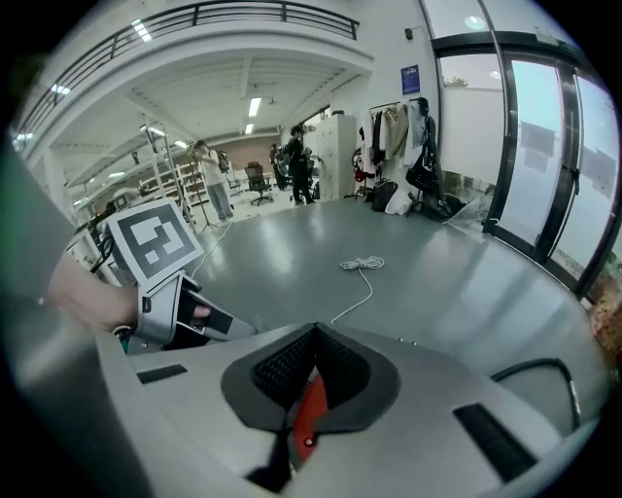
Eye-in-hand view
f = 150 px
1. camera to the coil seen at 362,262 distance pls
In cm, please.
96 centimeters.
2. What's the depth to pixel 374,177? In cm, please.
235 centimeters.
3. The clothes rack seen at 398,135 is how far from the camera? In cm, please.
139 centimeters.
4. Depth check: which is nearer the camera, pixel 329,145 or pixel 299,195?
Pixel 329,145.
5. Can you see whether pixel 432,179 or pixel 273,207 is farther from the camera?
Pixel 273,207.
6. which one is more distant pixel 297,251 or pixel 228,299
Pixel 297,251.
